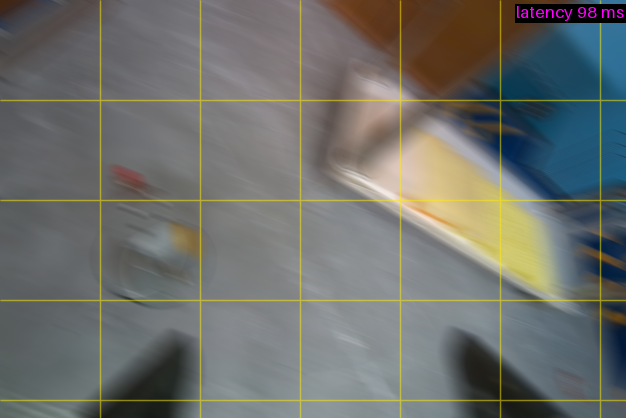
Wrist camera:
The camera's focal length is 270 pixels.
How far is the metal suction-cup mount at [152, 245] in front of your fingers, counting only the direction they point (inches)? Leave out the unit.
3.2

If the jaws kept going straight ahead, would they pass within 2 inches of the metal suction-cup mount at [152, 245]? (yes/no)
no

